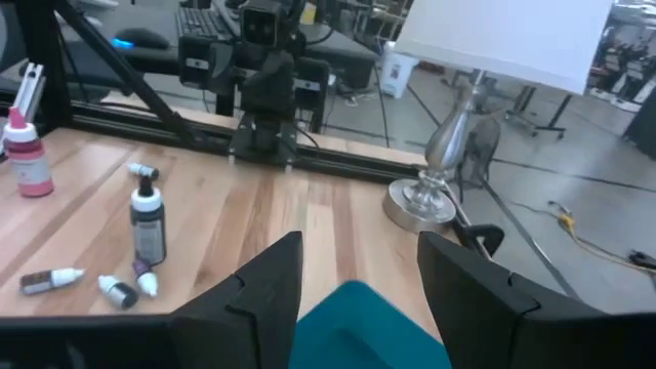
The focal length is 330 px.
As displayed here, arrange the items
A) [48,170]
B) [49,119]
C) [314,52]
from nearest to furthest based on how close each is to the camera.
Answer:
[48,170] < [49,119] < [314,52]

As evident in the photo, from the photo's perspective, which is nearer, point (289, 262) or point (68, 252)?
point (289, 262)

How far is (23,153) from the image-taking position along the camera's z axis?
405 mm

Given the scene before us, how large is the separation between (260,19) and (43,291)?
0.376 metres

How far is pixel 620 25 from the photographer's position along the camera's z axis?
4.346m

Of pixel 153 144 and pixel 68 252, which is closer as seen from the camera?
pixel 68 252

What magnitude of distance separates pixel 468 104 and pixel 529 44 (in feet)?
0.468

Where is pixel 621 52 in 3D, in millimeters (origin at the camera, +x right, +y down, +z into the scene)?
(3910, -1778, 4411)

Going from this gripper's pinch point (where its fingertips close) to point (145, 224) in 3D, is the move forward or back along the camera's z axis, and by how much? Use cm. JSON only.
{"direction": "forward", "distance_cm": 24.7}

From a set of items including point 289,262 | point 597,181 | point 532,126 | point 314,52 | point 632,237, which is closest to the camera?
point 289,262

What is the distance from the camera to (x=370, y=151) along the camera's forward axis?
2.602 ft

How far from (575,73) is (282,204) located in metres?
0.429

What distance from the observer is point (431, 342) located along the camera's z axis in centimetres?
32.1

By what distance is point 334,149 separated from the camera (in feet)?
2.468

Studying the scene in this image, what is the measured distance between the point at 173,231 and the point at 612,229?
3285mm

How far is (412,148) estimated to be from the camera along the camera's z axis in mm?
3014

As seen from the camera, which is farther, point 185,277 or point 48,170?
point 48,170

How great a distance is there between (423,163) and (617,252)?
2.455m

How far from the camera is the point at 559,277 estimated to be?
6.434 ft

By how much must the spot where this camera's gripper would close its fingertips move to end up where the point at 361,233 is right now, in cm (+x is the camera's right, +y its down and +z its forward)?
(4.2, 5.7, 42.7)

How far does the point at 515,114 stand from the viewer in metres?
4.508

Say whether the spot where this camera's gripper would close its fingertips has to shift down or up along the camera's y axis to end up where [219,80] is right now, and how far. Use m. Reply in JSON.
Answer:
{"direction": "up", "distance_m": 0.135}

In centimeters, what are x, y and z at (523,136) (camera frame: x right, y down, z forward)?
(240.9, -61.0, 409.9)

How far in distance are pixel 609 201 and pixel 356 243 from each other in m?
3.590

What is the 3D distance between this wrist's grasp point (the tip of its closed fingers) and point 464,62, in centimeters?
34.5

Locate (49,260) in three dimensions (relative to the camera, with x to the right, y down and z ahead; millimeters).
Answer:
(-311, 83, 368)

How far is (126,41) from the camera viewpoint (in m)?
0.823
